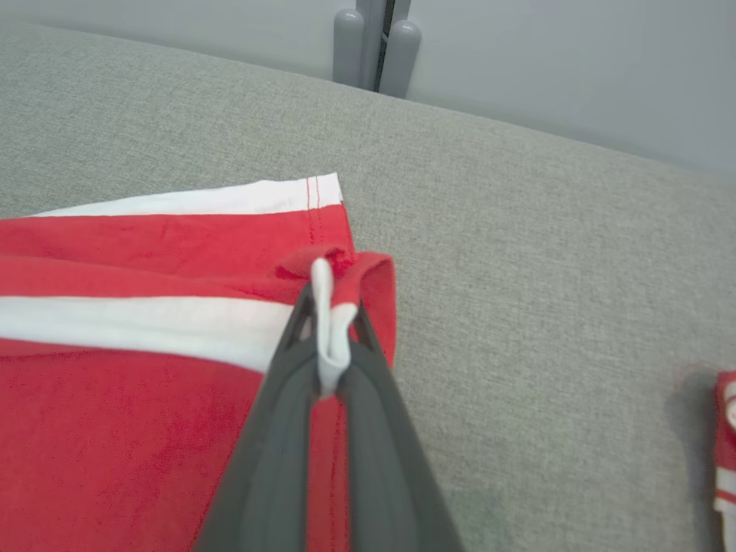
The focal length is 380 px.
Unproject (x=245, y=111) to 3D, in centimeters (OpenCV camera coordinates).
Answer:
(-7.6, -10.2, 22.3)

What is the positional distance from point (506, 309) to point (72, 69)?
305 millimetres

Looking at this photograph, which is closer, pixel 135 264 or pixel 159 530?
pixel 159 530

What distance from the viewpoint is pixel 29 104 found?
20.3cm

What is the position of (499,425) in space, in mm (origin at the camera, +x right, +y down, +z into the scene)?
(55, 63, 163)

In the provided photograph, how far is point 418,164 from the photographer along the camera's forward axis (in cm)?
21.9

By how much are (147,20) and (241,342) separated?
0.597m

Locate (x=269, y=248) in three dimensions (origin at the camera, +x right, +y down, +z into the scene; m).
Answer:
(-0.048, -0.014, 0.179)

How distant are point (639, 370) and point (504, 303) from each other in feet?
0.221

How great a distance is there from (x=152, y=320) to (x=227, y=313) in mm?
31

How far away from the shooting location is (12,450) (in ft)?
0.422

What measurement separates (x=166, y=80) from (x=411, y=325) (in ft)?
0.719

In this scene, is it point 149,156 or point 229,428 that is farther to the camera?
point 149,156

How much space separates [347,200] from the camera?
0.654ft

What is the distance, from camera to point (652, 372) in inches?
7.18

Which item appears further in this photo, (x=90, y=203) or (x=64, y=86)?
(x=64, y=86)

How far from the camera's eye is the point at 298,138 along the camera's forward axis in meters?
0.215

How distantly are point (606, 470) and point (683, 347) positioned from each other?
0.076 m

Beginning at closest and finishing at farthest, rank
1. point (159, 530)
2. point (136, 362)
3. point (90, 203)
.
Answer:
point (159, 530), point (136, 362), point (90, 203)

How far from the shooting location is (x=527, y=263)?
0.198m

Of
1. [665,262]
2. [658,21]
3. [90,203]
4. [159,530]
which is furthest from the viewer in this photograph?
[658,21]

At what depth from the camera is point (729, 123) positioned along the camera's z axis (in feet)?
1.494

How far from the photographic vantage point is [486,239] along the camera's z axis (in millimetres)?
201
